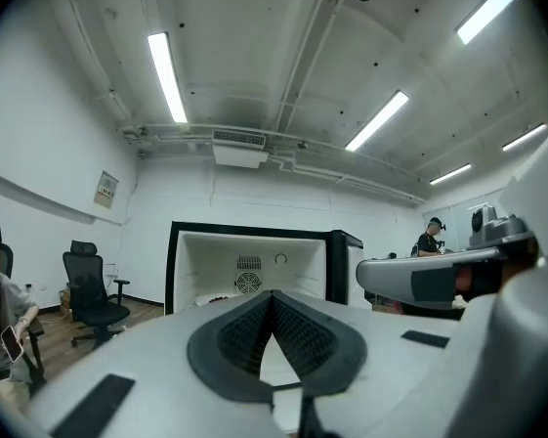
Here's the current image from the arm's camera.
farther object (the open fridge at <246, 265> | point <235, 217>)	Point <235, 217>.
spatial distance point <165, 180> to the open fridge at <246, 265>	2.97 m.
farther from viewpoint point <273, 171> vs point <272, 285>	Point <273, 171>.
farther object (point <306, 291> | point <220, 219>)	Point <220, 219>.
